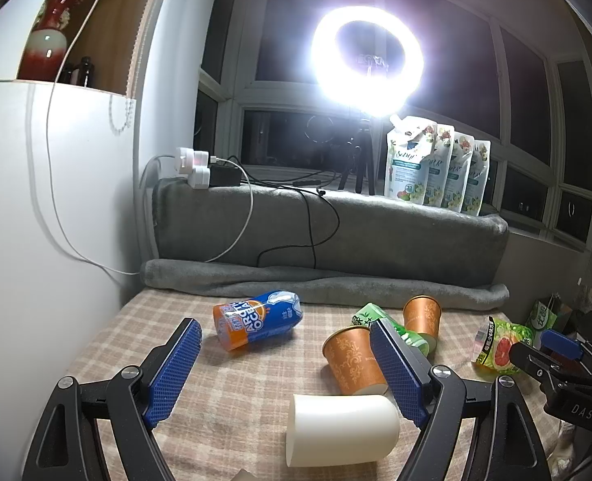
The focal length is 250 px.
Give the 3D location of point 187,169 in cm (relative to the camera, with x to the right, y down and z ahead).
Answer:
(-19.9, -13.4, 42.1)

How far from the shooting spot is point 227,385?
0.254 meters

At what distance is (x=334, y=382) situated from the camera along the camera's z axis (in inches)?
11.12

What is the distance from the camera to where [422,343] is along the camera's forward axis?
27.2cm

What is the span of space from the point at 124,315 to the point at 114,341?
0.225 feet

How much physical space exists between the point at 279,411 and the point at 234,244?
30.8 centimetres

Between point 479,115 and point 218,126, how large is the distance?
1.446m

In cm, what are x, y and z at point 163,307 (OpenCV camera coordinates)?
(-23.2, 11.5, 38.4)

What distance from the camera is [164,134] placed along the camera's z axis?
1.691 ft

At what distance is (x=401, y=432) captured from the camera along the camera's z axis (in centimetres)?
20.0

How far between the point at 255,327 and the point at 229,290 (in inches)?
5.80

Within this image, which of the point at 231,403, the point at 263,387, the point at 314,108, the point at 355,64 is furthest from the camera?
the point at 314,108

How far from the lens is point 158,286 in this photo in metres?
0.428

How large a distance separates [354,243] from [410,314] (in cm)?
17.2

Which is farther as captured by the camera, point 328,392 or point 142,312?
point 142,312

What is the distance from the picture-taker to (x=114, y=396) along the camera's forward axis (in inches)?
1.99

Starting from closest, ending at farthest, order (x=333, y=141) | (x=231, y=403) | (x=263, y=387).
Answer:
(x=231, y=403), (x=263, y=387), (x=333, y=141)

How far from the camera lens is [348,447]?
147 millimetres

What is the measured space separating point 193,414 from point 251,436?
67 mm

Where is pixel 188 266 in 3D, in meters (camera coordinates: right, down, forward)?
(-0.202, 0.047, 0.438)

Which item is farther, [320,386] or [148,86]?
[148,86]

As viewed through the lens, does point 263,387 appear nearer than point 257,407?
No

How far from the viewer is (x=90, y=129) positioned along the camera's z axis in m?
0.276
